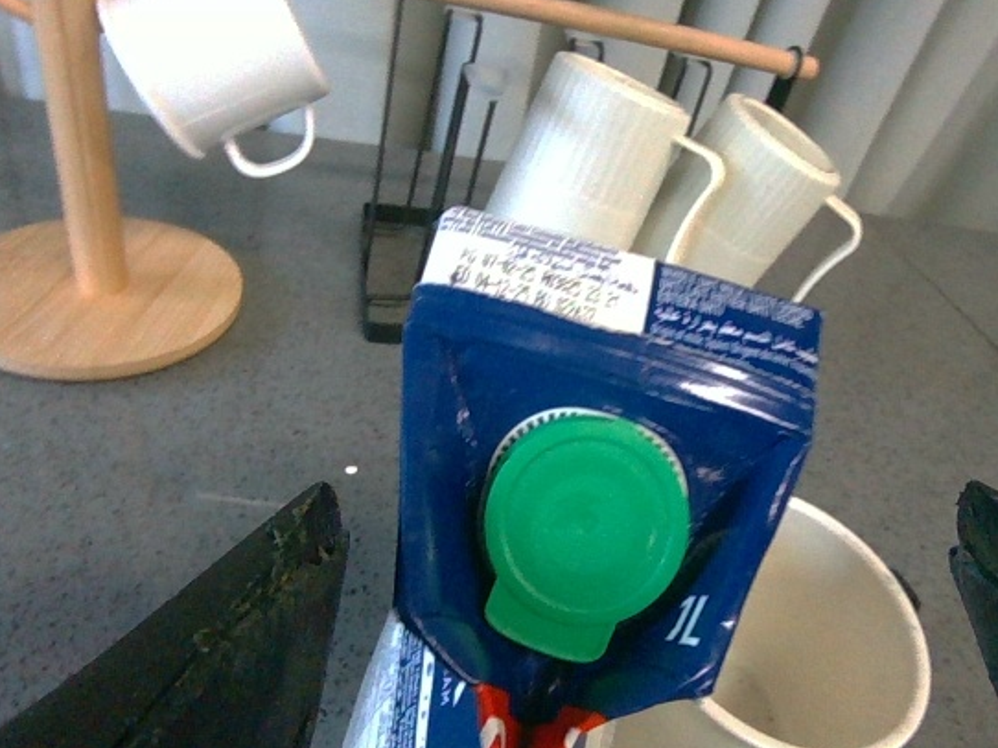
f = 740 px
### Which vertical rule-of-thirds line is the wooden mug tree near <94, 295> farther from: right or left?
right

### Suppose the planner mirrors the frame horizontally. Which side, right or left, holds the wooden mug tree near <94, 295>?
right

